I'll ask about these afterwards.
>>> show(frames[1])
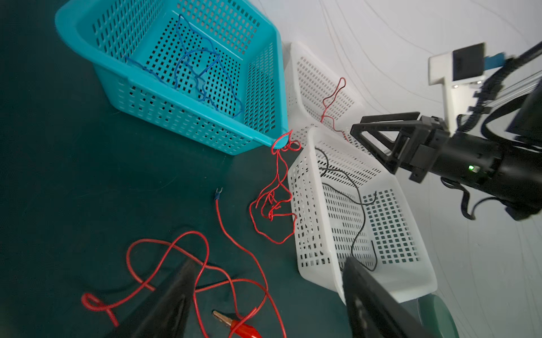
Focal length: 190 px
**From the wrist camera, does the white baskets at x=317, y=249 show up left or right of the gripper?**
right

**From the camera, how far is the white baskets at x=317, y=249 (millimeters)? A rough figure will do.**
approx. 284mm

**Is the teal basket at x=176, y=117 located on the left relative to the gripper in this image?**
yes

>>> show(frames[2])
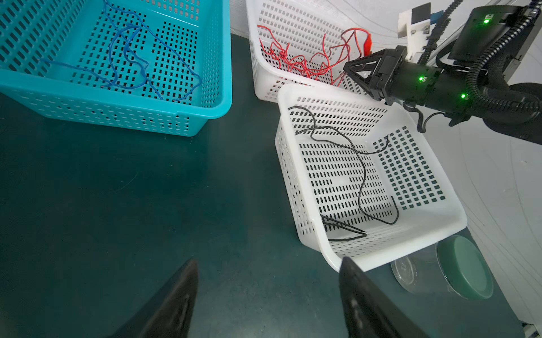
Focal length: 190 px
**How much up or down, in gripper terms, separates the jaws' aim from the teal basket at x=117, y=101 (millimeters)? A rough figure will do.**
up 55mm

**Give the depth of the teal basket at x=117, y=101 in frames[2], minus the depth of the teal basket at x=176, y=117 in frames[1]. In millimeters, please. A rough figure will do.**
-59mm

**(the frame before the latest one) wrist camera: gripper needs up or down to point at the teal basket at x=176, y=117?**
up

